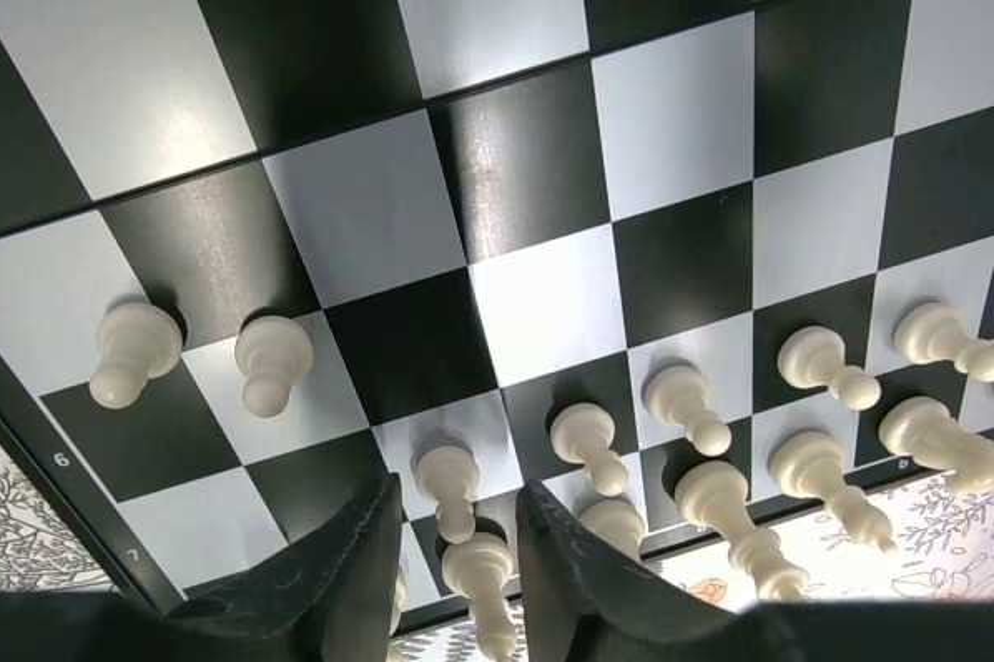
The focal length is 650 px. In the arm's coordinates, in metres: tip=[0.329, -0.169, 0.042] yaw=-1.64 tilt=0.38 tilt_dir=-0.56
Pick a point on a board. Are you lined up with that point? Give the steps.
Board: at (546, 300)
Going straight down, the gripper lands at: (454, 482)
Gap right in the picture ≈ 0.022 m
Gap up in the picture ≈ 0.040 m
Picture right, in the arm's axes = (cos(yaw), sin(yaw)) = (cos(-1.64), sin(-1.64)) = (-0.069, -0.998)
Picture up, in the arm's axes = (-sin(yaw), cos(yaw)) = (0.998, -0.069)
Move = gap right * picture right + gap up * picture up = 0.022 * (-0.069, -0.998) + 0.040 * (0.998, -0.069) = (0.038, -0.025) m
Goal = tip + move = (0.329, -0.169) + (0.038, -0.025) = (0.367, -0.194) m
Distance to move = sqrt(0.038^2 + (-0.025)^2) = 0.045 m
Lined up (within 0.02 m)? 0.045 >= 0.02, so no
